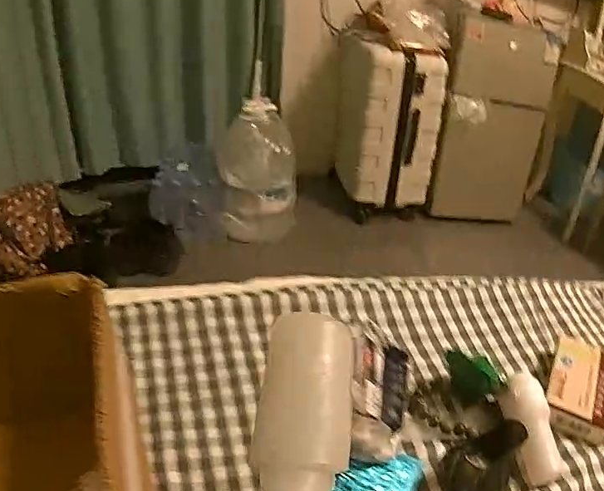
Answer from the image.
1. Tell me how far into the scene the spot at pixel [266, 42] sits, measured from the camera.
I'd say 184.9 centimetres.
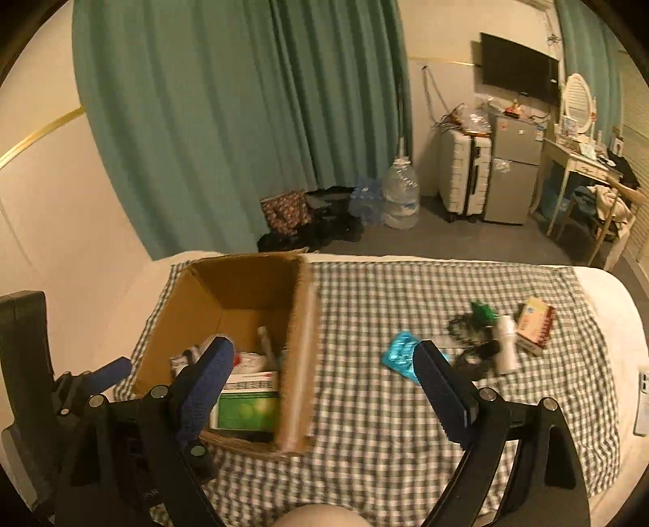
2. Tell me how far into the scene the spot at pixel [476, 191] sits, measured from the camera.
I'd say 136.7 centimetres.
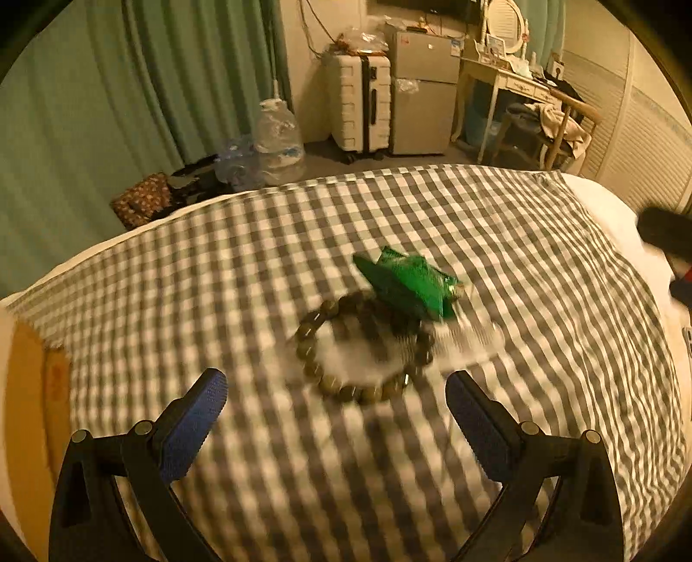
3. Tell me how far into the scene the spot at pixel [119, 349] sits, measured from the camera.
I'd say 15.7 centimetres.
